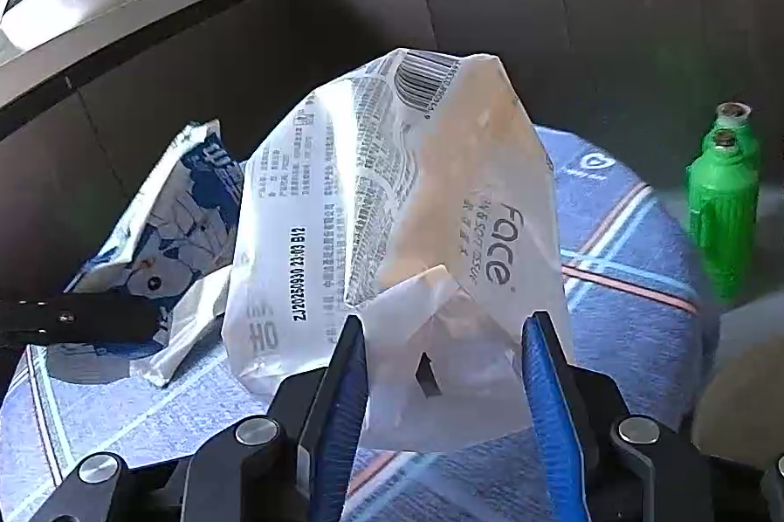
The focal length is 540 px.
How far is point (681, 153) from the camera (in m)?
1.173
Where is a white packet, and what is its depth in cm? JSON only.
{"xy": [402, 197], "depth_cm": 12.9}
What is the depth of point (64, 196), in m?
0.606
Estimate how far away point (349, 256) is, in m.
0.128
